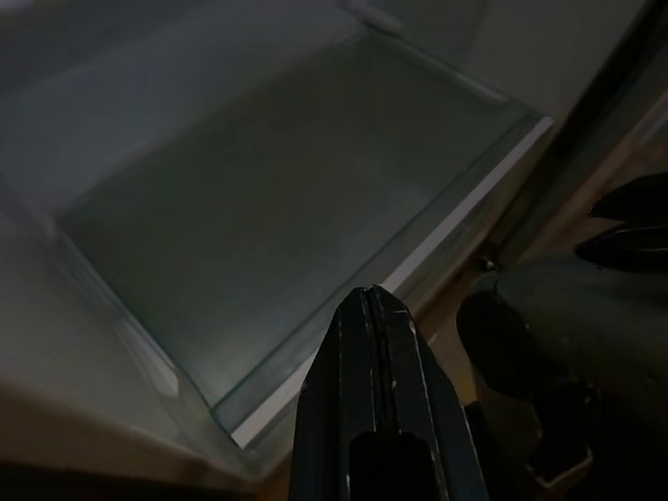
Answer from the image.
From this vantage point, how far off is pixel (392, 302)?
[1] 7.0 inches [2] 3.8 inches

2

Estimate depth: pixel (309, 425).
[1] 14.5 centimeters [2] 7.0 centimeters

2

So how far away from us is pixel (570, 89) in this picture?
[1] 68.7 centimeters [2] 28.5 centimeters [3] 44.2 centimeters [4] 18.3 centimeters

3

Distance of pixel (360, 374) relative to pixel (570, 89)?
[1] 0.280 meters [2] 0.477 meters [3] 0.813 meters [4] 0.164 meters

2

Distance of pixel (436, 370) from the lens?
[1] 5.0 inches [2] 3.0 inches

2

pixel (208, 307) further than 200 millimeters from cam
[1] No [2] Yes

2

